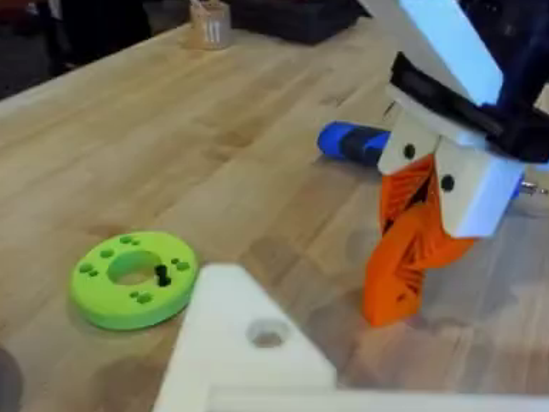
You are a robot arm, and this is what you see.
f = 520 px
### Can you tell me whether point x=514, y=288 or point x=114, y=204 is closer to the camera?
point x=514, y=288

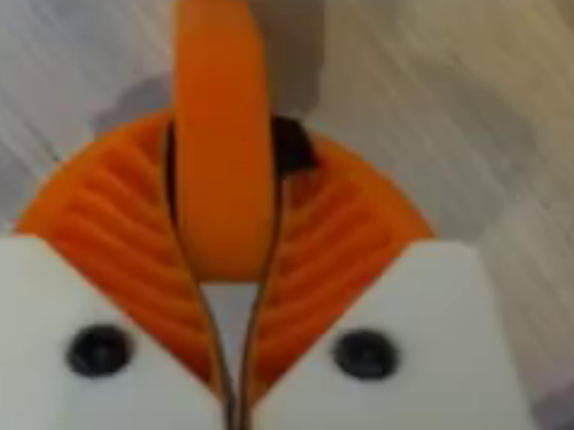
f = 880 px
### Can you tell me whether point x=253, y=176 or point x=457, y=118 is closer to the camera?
point x=253, y=176

